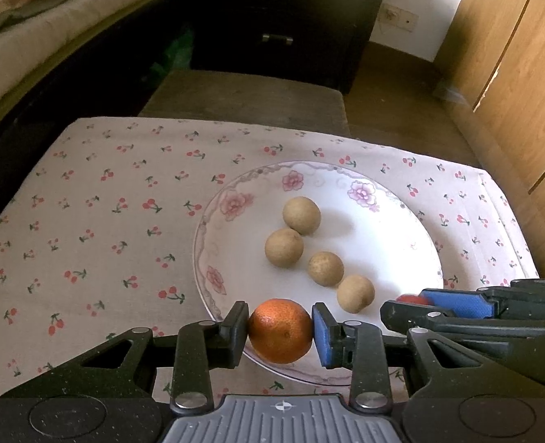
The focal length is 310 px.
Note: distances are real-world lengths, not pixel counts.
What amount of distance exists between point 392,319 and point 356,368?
10.3 centimetres

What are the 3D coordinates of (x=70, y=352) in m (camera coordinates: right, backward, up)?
(-0.139, -0.161, -0.086)

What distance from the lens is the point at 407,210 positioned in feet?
0.796

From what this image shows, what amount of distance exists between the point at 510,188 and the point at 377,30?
0.848 meters

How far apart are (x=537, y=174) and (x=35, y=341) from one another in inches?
40.08

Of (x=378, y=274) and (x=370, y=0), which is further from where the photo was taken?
(x=370, y=0)

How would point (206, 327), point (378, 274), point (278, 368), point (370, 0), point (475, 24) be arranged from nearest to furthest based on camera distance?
1. point (206, 327)
2. point (278, 368)
3. point (378, 274)
4. point (370, 0)
5. point (475, 24)

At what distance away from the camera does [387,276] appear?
9.06 inches

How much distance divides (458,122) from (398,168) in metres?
0.933

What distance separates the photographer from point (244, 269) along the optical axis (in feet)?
0.706

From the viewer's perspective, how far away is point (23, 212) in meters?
0.217

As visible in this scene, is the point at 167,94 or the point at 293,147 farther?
the point at 167,94

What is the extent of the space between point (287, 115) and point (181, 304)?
0.277 metres

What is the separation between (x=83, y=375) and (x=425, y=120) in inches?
46.38

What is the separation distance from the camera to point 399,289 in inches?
8.68

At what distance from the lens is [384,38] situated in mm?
1096

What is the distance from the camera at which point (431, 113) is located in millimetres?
1035

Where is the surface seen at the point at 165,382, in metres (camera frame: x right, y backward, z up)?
(-0.068, -0.165, -0.100)

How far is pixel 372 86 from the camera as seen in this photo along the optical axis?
41.48 inches

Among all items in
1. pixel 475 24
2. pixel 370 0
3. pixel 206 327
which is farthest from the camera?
pixel 475 24

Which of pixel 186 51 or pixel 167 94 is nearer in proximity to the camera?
pixel 167 94

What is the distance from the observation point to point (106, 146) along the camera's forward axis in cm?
29.0

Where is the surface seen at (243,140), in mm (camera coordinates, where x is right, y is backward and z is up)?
(-31, -315, 86)
